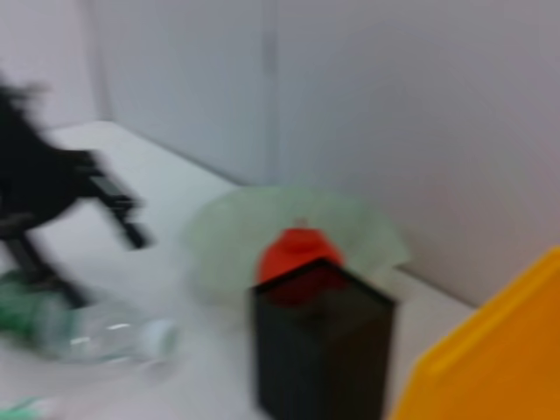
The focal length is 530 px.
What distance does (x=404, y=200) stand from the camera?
0.56m

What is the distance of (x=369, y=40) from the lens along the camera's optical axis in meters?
0.52

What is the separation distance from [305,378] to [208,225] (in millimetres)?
224

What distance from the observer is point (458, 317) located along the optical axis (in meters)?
0.51

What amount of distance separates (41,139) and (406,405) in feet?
0.97

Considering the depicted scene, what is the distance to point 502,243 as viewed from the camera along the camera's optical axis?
0.50 metres

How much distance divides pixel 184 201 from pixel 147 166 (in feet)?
0.42

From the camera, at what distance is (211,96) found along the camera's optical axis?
2.423 ft

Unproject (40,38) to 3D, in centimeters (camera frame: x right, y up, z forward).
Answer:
(-37.2, 26.2, 81.2)

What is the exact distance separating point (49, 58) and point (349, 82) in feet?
1.71

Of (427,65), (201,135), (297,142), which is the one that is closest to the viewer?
(427,65)

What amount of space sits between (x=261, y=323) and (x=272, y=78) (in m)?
0.36

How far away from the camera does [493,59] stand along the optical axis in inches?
17.51

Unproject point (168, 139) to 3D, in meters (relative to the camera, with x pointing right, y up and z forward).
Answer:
(-0.190, 0.116, 0.860)

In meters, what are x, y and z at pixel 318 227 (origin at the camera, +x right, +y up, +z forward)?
(0.037, -0.018, 0.605)

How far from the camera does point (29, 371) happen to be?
43.0cm

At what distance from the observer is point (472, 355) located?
0.30 metres

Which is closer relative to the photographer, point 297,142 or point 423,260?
point 423,260

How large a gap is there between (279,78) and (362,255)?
0.761 feet

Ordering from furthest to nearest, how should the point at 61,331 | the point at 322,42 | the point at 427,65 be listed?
the point at 322,42 → the point at 427,65 → the point at 61,331

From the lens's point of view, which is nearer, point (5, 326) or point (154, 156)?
point (5, 326)

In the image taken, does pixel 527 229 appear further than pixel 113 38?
No

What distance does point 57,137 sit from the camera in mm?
863
